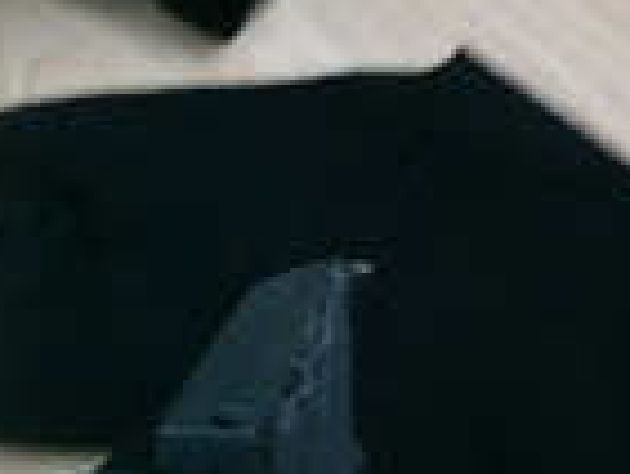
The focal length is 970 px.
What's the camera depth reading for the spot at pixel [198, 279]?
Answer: 0.190 metres.
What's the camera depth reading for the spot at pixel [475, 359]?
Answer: 0.170 metres.
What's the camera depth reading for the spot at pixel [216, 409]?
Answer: 0.075 metres.
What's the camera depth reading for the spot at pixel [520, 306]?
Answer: 0.176 metres.
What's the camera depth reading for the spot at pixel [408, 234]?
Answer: 0.189 metres.
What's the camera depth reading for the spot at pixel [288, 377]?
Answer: 0.079 metres.
